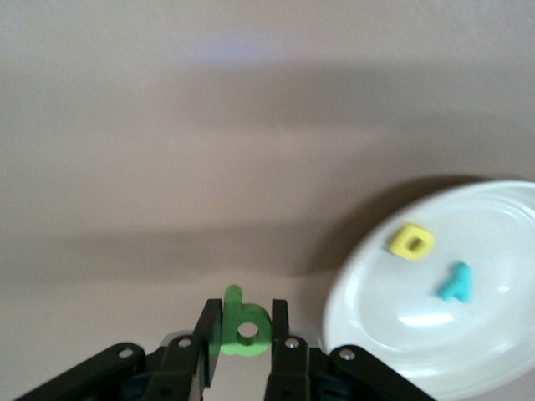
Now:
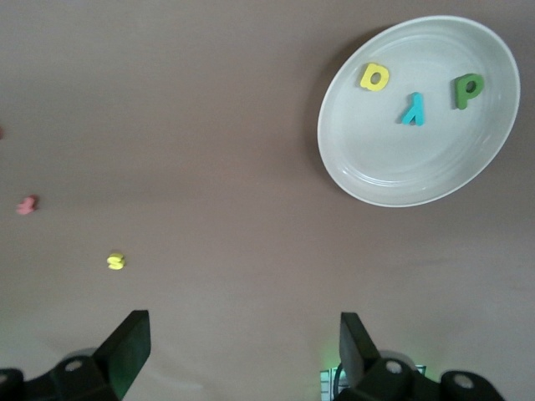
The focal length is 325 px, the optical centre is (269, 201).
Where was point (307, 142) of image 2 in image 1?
[300, 314]
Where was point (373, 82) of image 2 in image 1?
[408, 248]
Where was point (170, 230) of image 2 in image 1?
out of view
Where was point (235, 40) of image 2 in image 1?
[204, 175]
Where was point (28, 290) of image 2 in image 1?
out of view
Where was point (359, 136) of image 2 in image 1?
[377, 312]
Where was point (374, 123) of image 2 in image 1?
[400, 296]
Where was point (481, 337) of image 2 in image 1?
out of view
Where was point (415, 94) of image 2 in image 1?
[463, 268]
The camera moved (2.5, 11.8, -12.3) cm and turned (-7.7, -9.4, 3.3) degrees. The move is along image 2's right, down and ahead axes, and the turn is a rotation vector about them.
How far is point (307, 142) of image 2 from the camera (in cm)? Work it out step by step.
Match in image 1: (300, 314)
Lens distortion: small
Corrected for the turn = (300, 314) rotated by (7.7, 9.4, -3.3) degrees = (358, 266)
Shift in y = 266 - 142 = 124 px
Pixels from centre = 266 - 201 = 65 px
Depth = (focal length · move down - pixels from centre · move ahead) / shift = (325 · 11.8 - 65 · (-12.3)) / 124 = (3835 - (-799.5)) / 124 = 4634.5 / 124 = 37.4 cm
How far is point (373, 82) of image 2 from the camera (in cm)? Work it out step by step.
Match in image 1: (408, 248)
Lens distortion: small
Corrected for the turn = (408, 248) rotated by (7.7, 9.4, -3.3) degrees = (476, 196)
Shift in y = 196 - 82 = 114 px
Pixels from centre = 196 - 201 = -5 px
Depth = (focal length · move down - pixels from centre · move ahead) / shift = (325 · 11.8 - (-5) · (-12.3)) / 114 = (3835 - 61.5) / 114 = 3773.5 / 114 = 33.1 cm
